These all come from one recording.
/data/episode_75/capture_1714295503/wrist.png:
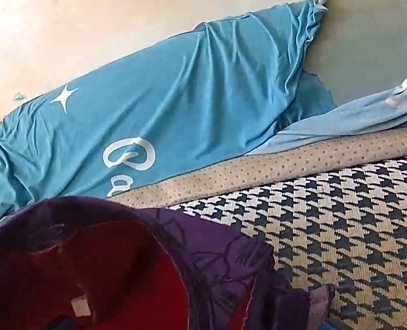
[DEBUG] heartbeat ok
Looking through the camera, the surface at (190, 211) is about sixteen inches away.
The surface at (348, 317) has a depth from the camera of nine inches.
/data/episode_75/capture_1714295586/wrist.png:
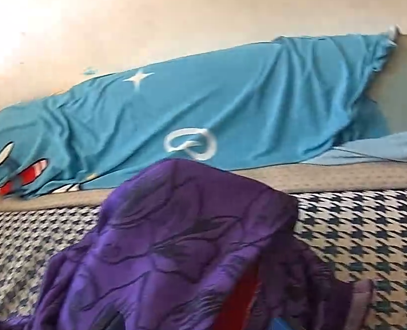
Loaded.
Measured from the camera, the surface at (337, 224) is fourteen inches away.
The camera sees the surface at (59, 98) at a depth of twenty-three inches.
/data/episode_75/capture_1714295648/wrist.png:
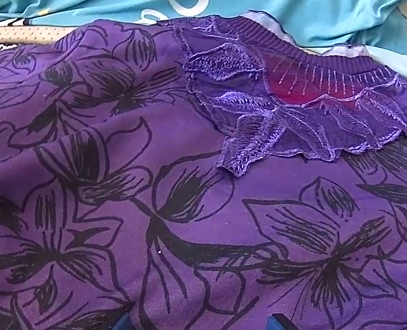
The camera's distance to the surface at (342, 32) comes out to fourteen inches.
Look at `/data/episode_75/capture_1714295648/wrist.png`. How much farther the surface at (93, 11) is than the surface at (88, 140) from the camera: seven inches.
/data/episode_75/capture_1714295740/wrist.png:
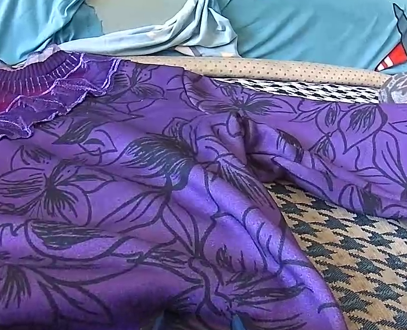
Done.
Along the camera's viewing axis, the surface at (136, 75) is fifteen inches out.
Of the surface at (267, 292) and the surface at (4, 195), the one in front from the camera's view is the surface at (267, 292).
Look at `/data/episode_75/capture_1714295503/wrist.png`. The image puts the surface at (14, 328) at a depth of five inches.
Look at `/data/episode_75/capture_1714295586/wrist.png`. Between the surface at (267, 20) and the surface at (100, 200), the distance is fourteen inches.
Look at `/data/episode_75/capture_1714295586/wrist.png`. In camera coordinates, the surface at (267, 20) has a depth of twenty inches.
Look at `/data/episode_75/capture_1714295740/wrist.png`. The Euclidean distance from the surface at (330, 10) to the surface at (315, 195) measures fifteen inches.
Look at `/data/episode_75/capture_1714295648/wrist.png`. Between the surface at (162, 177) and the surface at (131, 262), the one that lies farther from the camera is the surface at (162, 177).
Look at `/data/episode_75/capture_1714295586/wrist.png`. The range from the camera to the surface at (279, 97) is eighteen inches.
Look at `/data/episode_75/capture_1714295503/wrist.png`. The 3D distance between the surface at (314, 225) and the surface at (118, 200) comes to ten inches.
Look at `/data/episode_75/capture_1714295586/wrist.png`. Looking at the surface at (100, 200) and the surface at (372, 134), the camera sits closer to the surface at (372, 134).
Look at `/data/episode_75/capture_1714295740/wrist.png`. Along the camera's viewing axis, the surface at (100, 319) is five inches out.
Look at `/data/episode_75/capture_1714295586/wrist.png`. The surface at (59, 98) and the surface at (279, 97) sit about fourteen inches from each other.
